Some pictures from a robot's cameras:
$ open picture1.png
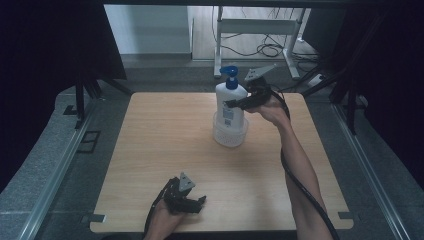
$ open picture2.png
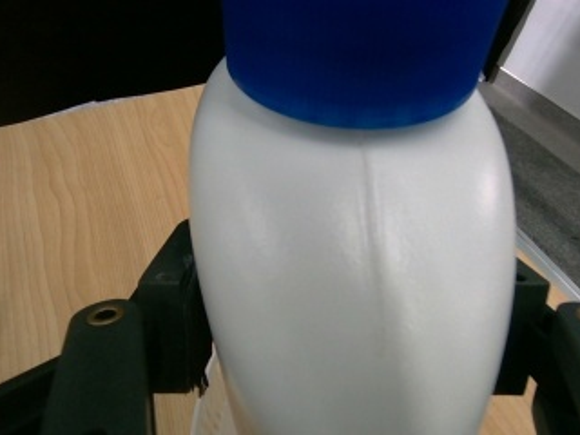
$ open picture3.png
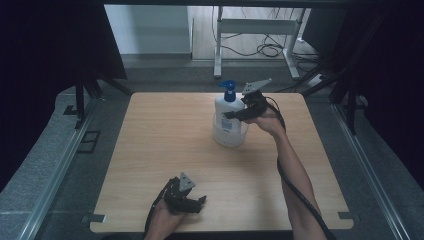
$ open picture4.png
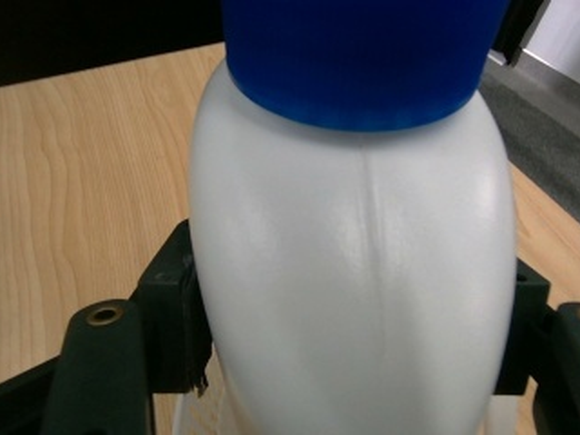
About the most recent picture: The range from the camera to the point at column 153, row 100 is 41 centimetres.
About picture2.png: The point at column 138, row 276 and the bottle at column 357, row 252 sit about 31 centimetres from each other.
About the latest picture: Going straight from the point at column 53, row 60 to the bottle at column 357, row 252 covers 108 centimetres.
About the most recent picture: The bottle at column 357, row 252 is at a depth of 6 centimetres.
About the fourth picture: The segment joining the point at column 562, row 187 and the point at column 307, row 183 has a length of 136 centimetres.
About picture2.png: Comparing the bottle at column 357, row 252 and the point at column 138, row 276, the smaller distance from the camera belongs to the bottle at column 357, row 252.
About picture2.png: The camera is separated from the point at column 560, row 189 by 126 centimetres.
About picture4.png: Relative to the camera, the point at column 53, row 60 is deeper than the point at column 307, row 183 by 85 centimetres.
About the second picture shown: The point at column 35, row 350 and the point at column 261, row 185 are 31 centimetres apart.
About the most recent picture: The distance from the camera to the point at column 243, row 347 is 6 centimetres.
